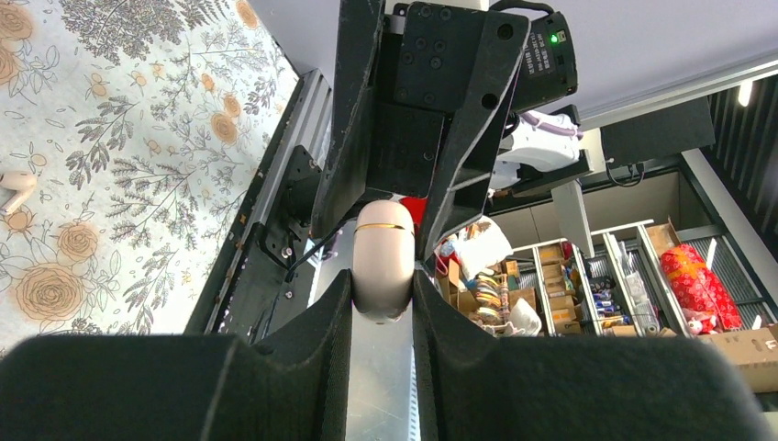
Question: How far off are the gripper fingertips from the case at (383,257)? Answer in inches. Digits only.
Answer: 0.7

